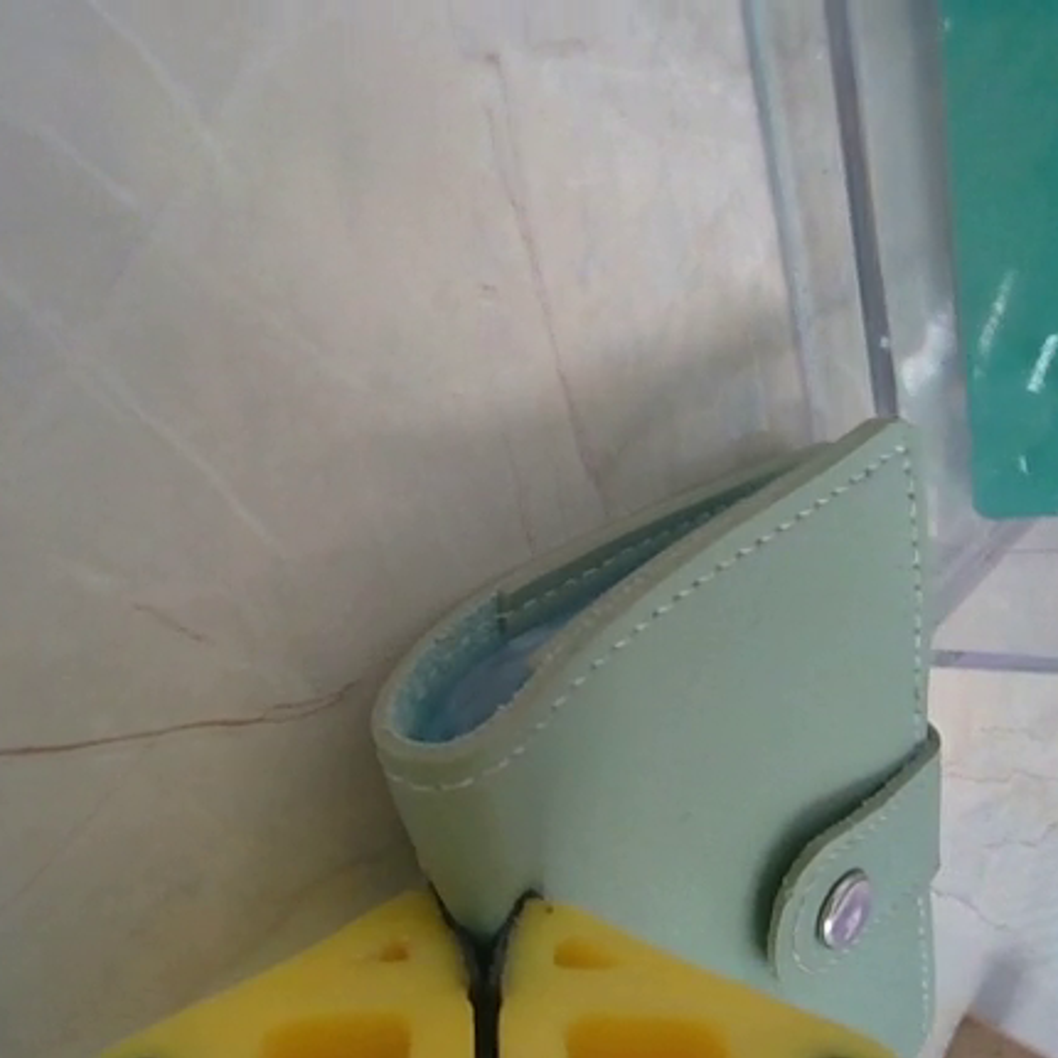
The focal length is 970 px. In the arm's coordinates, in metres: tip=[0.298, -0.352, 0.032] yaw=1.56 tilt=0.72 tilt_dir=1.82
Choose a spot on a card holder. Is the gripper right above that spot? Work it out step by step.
Card holder: pixel (695, 741)
Spot straight below the gripper: (408, 901)
Gap right in the image ≈ 0.021 m
Gap up in the image ≈ 0.018 m
Image right, in the arm's axes = (cos(yaw), sin(yaw)) = (cos(1.56), sin(1.56)) = (0.011, 1.000)
Image up, in the arm's axes = (-sin(yaw), cos(yaw)) = (-1.000, 0.011)
Move = gap right × image right + gap up × image up = 0.021 × (0.011, 1.000) + 0.018 × (-1.000, 0.011) = (-0.018, 0.021) m
Target = tip + move = (0.298, -0.352) + (-0.018, 0.021) = (0.280, -0.331) m
Length of the move = √((-0.018)² + 0.021²) = 0.028 m
Lined up (within 0.02 m)? 0.028 ≥ 0.02, so no
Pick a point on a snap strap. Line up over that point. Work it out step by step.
Snap strap: pixel (847, 904)
Spot straight below the gripper: (408, 901)
Gap right in the image ≈ 0.047 m
Gap up in the image ≈ -0.009 m
Image right, in the arm's axes = (cos(yaw), sin(yaw)) = (cos(1.56), sin(1.56)) = (0.011, 1.000)
Image up, in the arm's axes = (-sin(yaw), cos(yaw)) = (-1.000, 0.011)
Move = gap right × image right + gap up × image up = 0.047 × (0.011, 1.000) + (-0.009) × (-1.000, 0.011) = (0.010, 0.047) m
Target = tip + move = (0.298, -0.352) + (0.010, 0.047) = (0.308, -0.305) m
Length of the move = √(0.010² + 0.047²) = 0.048 m
Lined up before the move (within 0.02 m)? 0.048 ≥ 0.02, so no
